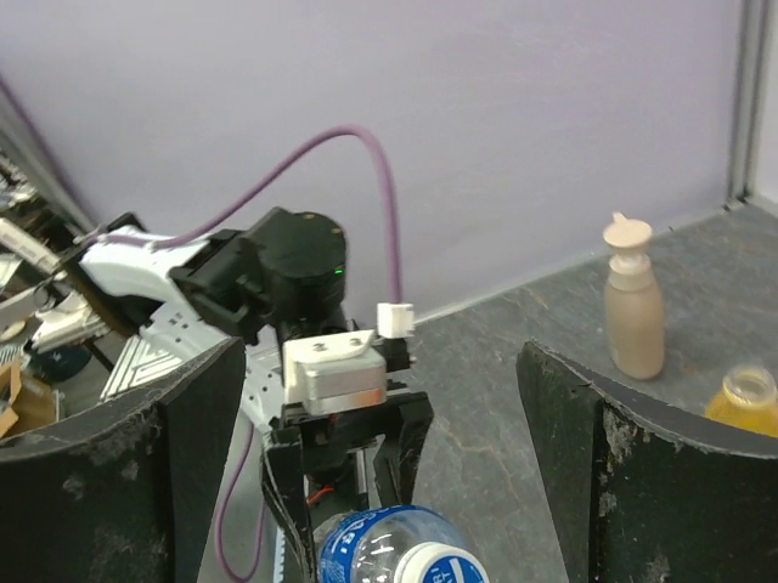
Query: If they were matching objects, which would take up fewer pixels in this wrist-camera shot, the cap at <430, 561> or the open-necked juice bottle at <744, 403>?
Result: The open-necked juice bottle
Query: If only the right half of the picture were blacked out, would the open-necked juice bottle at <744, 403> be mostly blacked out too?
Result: Yes
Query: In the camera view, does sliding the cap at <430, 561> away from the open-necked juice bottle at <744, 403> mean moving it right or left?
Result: Left
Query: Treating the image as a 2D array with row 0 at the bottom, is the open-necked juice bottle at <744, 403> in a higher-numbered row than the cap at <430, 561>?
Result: Yes
